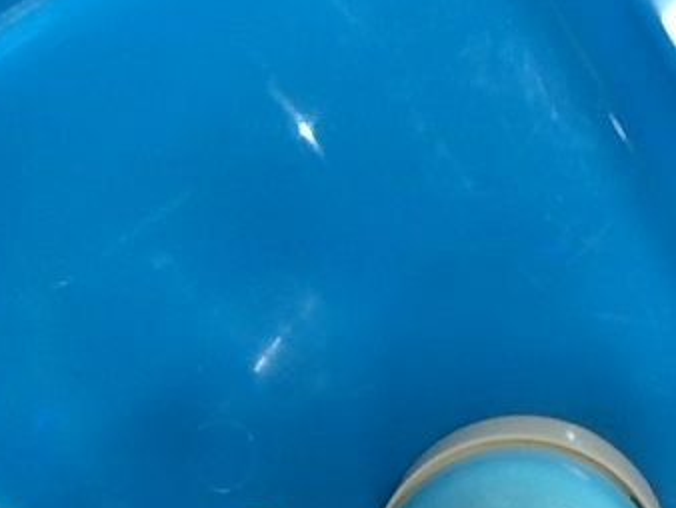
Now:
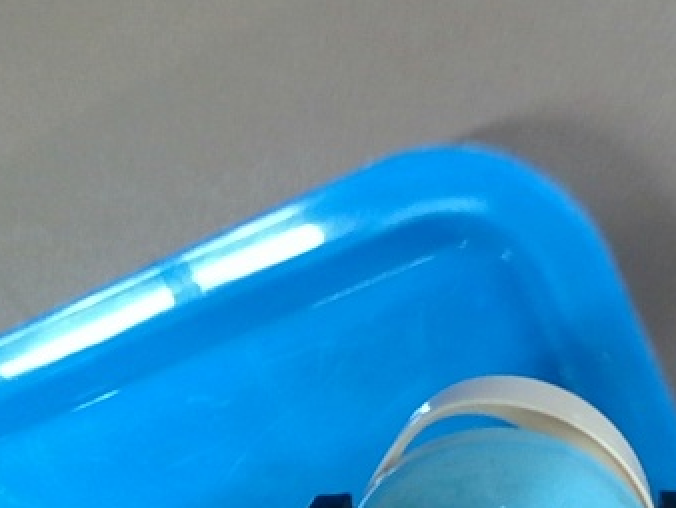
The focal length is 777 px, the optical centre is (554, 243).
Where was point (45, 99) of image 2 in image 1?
out of view
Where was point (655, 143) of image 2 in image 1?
out of view
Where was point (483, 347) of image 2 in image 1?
out of view
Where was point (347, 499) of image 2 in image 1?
on the gripper
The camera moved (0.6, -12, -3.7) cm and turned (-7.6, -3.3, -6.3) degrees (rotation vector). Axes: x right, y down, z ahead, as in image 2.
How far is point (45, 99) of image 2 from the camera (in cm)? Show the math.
Same point in image 1: out of view, so can't triangulate
Estimated depth ≈ 20.1 cm
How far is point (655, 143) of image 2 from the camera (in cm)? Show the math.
Same point in image 1: out of view, so can't triangulate
Estimated depth ≈ 18.8 cm
